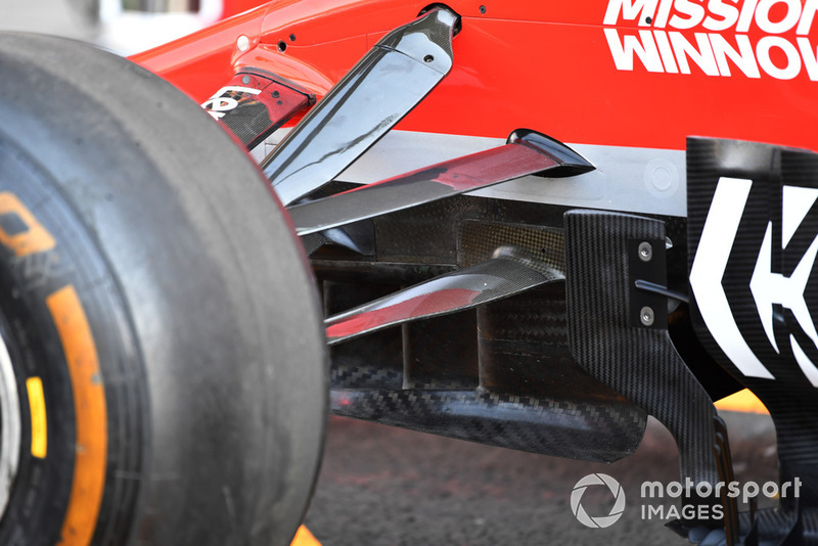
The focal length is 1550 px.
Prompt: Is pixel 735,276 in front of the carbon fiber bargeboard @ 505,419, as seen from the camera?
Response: Yes

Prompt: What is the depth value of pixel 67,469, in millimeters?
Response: 1190 mm

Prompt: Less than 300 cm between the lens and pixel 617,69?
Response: Yes

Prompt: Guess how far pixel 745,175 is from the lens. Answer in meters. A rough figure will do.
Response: 1.39 m

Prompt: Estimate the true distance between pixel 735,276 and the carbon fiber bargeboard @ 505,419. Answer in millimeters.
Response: 380 mm

